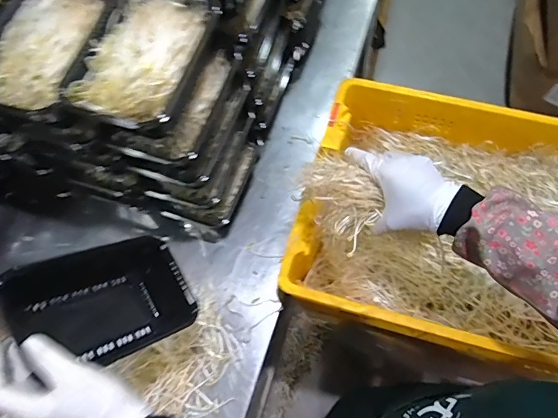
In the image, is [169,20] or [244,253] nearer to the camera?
[169,20]

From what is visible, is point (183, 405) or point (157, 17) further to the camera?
point (183, 405)

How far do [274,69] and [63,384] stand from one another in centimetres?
54.2

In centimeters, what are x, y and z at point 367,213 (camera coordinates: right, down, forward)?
(10.7, 0.5, 49.5)

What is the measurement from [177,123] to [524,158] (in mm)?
603

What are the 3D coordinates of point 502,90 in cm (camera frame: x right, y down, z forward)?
(96.0, -51.1, 173.1)

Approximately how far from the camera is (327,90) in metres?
0.798

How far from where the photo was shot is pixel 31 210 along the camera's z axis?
2.525 feet

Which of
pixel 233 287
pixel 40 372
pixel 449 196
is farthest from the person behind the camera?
pixel 233 287

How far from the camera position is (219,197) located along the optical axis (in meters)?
0.622

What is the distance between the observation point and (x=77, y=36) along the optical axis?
49.1 cm

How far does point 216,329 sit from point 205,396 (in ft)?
0.305

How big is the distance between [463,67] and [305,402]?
1.482 meters

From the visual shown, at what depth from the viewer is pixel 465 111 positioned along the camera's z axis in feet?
2.292

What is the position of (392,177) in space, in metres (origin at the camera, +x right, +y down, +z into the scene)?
(0.131, -0.036, 0.474)

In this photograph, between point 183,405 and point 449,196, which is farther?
point 183,405

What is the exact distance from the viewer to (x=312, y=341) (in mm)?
1388

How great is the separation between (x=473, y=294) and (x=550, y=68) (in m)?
1.120

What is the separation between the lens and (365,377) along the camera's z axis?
4.385 feet

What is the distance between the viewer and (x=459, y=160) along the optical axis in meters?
0.747

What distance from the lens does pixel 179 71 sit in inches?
17.92

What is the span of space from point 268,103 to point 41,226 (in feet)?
1.453

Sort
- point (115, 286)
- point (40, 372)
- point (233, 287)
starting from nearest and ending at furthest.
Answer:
point (40, 372) < point (115, 286) < point (233, 287)
